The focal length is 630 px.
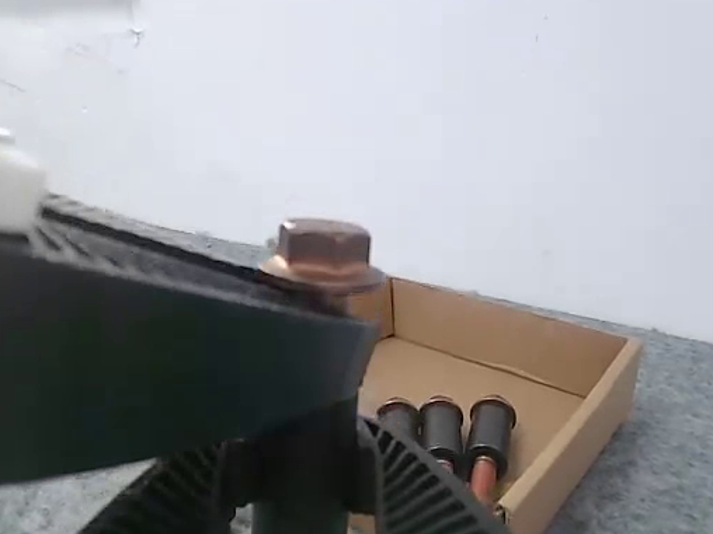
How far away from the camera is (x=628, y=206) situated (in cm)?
39.6

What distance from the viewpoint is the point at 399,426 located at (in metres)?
0.260

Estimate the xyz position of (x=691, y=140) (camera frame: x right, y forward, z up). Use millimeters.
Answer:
(191, 370, 72)

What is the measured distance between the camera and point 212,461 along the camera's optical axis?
0.336 feet

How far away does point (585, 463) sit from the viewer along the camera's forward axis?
0.253 m

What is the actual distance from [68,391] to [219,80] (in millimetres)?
496

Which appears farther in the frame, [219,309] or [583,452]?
[583,452]

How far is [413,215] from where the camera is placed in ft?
1.545

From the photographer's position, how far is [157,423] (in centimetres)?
7.9

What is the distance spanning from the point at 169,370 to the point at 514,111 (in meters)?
0.377

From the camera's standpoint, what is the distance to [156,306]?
7.4 centimetres

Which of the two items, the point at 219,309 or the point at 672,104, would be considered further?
the point at 672,104

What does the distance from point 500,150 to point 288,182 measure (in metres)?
0.178

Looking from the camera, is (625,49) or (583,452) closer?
(583,452)

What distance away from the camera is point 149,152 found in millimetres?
591

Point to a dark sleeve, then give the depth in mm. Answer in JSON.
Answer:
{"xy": [303, 512], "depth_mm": 113}

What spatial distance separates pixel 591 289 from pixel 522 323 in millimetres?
114

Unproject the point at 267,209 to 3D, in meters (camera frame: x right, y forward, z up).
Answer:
(-0.076, 0.539, 0.049)

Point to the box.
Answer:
(583, 386)
